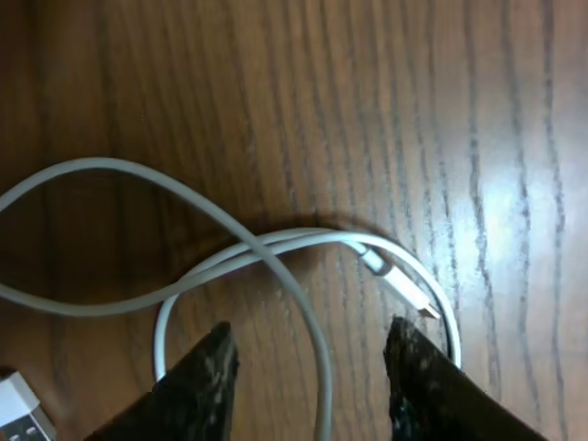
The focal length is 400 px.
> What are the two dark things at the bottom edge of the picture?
They are the black, ridged fingers of your gripper.
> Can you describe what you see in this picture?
A looped white cable with a small plug on its end lies on a dark wood-grain surface, with black gripper fingers at the bottom and part of a white and grey object at the lower left.
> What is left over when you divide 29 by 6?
A remainder of 5
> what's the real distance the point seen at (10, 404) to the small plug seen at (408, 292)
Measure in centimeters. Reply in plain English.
Straight-line distance, the point seen at (10, 404) to the small plug seen at (408, 292): 13.3 cm.
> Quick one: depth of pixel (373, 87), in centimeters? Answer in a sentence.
The distance between the lens and pixel (373, 87) is 11.0 cm.
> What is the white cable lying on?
The white cable is lying on a brown surface with a wood grain.
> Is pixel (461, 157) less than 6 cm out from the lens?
No
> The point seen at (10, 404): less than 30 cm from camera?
Yes
